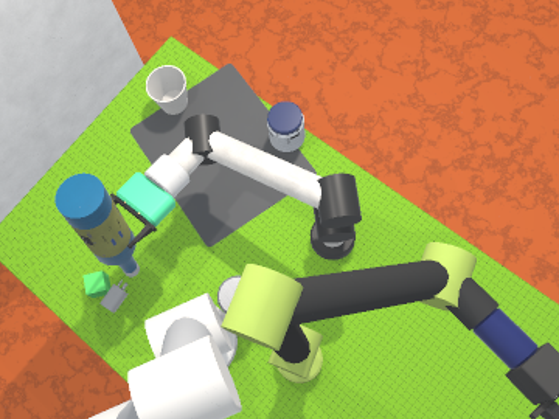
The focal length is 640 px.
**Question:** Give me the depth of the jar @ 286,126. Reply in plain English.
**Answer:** Roughly 1.23 metres.

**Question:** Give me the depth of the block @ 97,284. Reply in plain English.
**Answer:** Roughly 1.22 metres.

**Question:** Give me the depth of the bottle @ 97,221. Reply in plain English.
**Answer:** Roughly 0.93 metres.

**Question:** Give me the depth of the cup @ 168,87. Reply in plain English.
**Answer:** Roughly 1.36 metres.

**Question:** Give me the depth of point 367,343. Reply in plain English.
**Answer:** Roughly 1.19 metres.

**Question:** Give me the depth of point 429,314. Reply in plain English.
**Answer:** Roughly 1.20 metres.

